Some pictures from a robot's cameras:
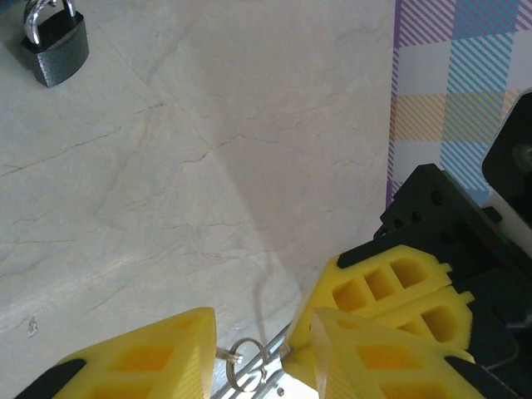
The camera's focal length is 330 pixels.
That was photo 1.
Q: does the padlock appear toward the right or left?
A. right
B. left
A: B
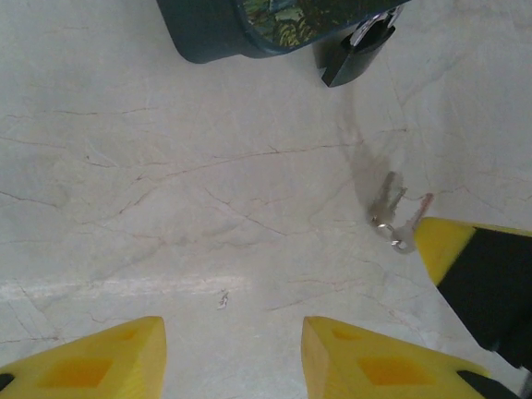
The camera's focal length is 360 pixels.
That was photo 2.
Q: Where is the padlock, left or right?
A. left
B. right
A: B
